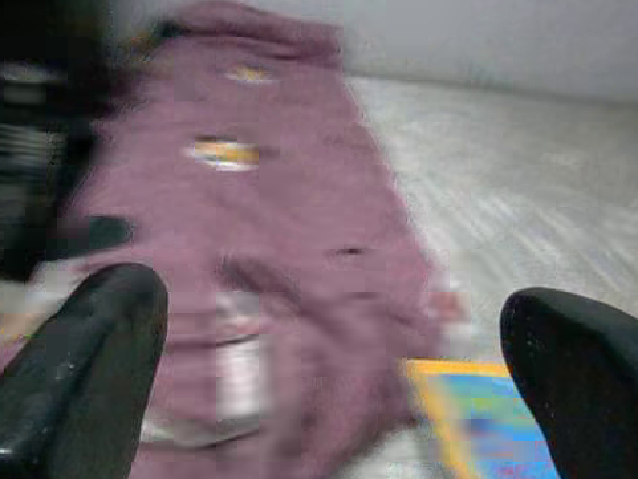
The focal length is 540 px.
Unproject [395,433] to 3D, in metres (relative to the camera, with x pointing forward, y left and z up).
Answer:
(0.401, -0.058, -0.146)

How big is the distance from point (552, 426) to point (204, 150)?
78.2 centimetres

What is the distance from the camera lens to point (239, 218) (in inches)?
24.94

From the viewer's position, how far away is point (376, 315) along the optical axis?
41.7cm

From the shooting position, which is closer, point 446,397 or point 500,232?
point 446,397

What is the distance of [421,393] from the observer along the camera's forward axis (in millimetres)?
428

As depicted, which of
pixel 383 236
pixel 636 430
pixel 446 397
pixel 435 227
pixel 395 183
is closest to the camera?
pixel 636 430

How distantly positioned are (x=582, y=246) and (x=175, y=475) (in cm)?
65.2

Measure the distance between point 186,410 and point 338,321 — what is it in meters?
0.130

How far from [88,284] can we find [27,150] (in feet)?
3.527

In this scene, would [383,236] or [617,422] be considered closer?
[617,422]

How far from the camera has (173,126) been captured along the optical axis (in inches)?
34.58

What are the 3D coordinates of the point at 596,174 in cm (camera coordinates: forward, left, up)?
(105.4, -53.0, 12.3)

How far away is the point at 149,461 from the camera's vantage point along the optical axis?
1.017 ft

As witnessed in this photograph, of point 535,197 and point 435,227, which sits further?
point 535,197

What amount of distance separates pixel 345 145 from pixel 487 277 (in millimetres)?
363

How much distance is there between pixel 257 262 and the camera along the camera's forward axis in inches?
16.23

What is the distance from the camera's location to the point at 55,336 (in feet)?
0.225

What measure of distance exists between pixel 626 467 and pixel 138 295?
7.4 cm

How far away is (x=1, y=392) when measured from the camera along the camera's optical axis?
0.059 m

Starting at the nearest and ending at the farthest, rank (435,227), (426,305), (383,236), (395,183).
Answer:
(426,305)
(383,236)
(435,227)
(395,183)

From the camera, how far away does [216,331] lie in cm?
39.8

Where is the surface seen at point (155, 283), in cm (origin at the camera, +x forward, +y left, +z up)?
(9.7, 3.0, -0.8)
